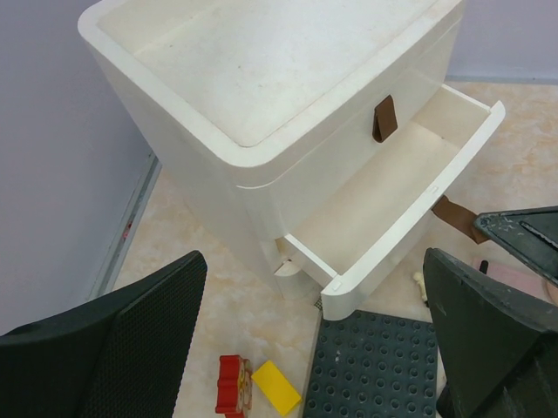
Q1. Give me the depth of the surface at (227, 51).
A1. About 30.9 centimetres.

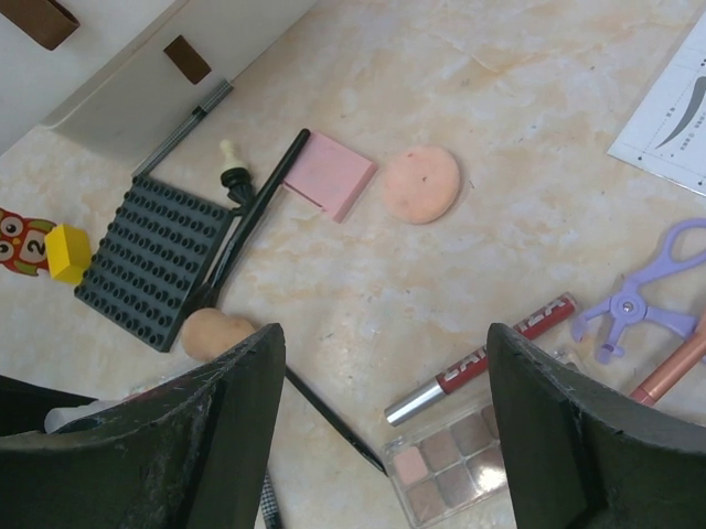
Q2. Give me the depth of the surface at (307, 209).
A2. About 37.9 centimetres.

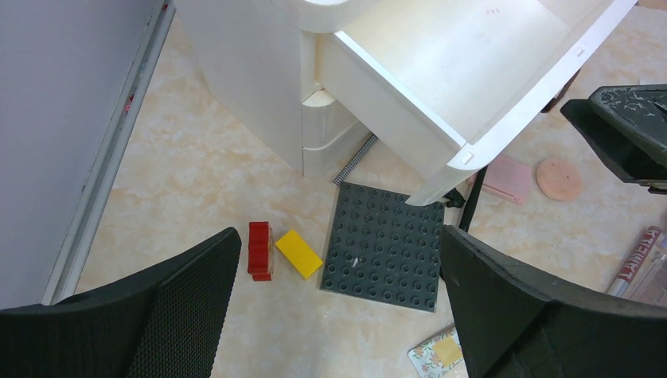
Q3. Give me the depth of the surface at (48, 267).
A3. About 40.4 centimetres.

